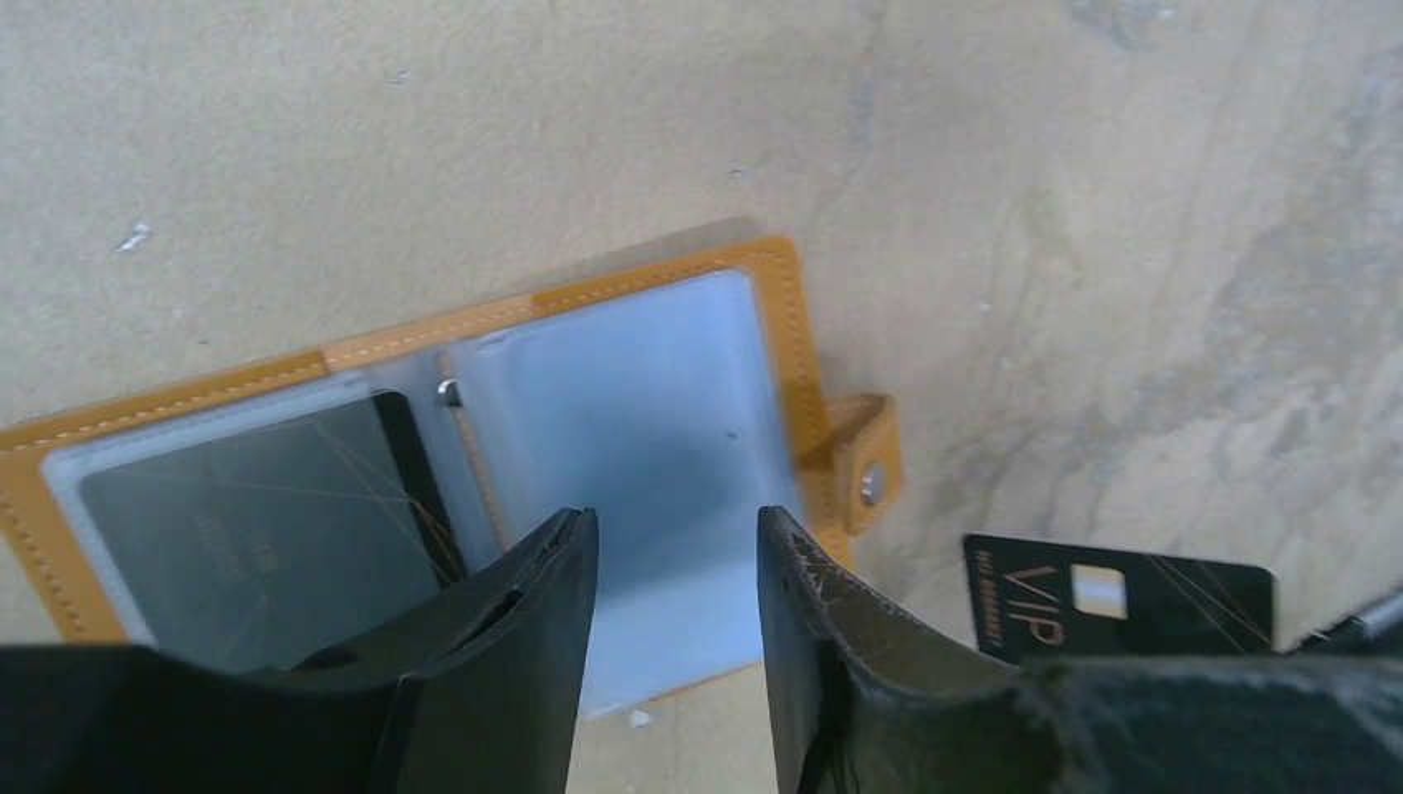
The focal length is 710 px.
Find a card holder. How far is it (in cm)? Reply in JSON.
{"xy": [616, 392], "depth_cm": 14.9}
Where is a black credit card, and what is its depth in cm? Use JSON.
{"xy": [1069, 599], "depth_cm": 14.3}
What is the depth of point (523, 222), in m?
0.149
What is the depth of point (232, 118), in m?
0.127
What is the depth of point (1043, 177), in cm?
19.2
